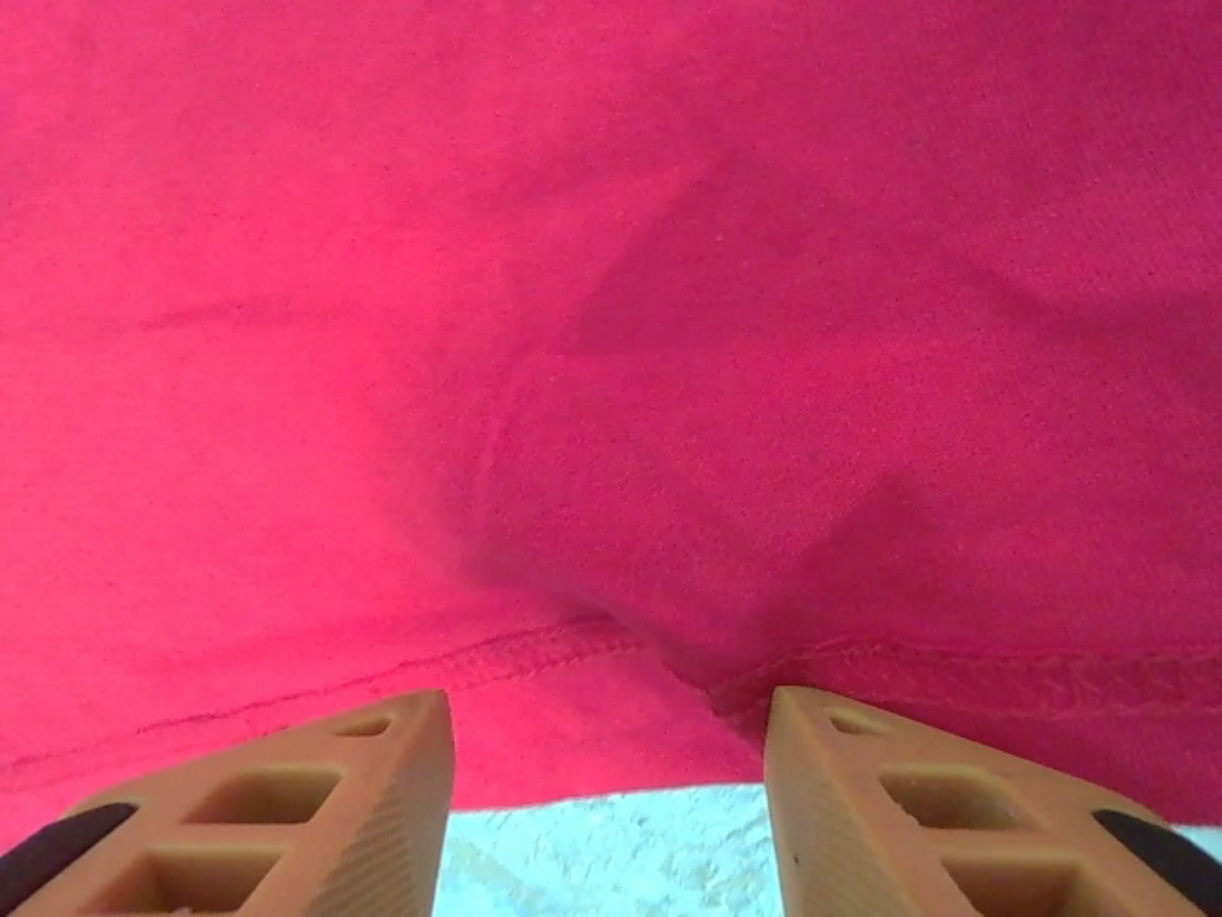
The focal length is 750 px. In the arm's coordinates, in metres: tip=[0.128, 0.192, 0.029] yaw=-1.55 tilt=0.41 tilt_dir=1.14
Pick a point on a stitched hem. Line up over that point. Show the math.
Stitched hem: pixel (518, 652)
Going straight down, the gripper lands at: (656, 655)
Error right in the picture ≈ -0.024 m
Error up in the picture ≈ -0.005 m
Picture right, in the arm's axes = (cos(yaw), sin(yaw)) = (cos(-1.55), sin(-1.55)) = (0.021, -1.000)
Picture up, in the arm's axes = (-sin(yaw), cos(yaw)) = (1.000, 0.021)
Move = error right × picture right + error up × picture up = -0.024 × (0.021, -1.000) + (-0.005) × (1.000, 0.021) = (-0.006, 0.024) m
New position = tip + move = (0.128, 0.192) + (-0.006, 0.024) = (0.122, 0.216) m
Length of the move = √((-0.006)² + 0.024²) = 0.025 m
Lined up before moving (within 0.02 m)? 0.025 ≥ 0.02, so no
